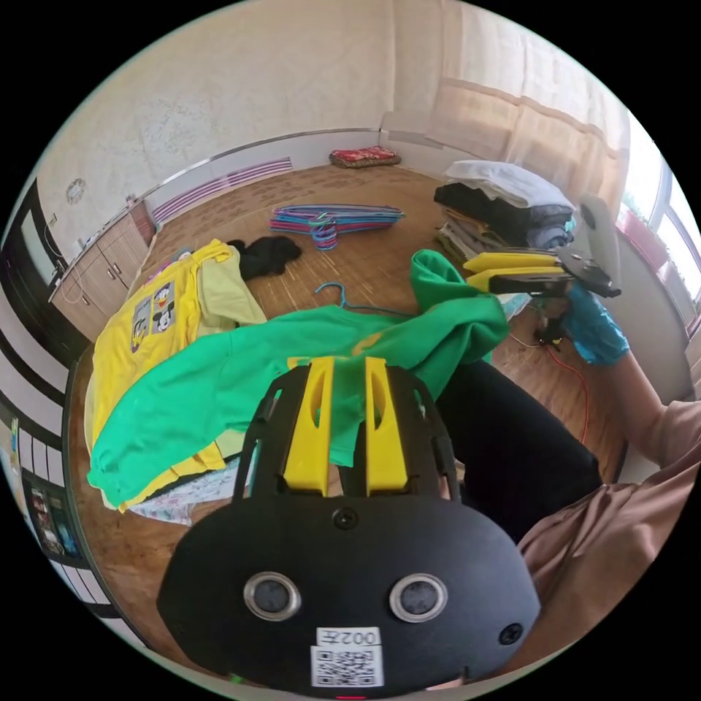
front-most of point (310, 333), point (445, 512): point (445, 512)
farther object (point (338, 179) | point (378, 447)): point (338, 179)
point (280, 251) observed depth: 48.7 centimeters
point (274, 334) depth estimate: 31.2 centimeters
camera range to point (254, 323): 33.9 centimeters
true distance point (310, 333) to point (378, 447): 27.7 centimeters
